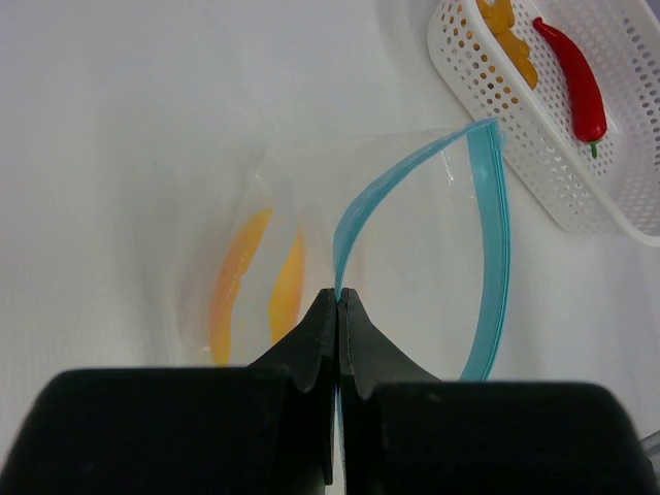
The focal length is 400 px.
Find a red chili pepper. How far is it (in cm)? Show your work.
Pixel: (590, 121)
Endpoints: (555, 28), (598, 142)
Apparent span = sqrt((598 - 555)^2 + (142 - 28)^2) = 122 px
Actual span ≈ 14.5 cm
Distance from the camera = focal length * actual span / apparent span = 400 * 14.5 / 122 = 47.5 cm
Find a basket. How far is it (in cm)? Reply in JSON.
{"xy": [575, 198], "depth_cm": 39.0}
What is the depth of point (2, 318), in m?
0.24
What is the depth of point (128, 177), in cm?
28.2
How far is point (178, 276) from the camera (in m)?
0.29
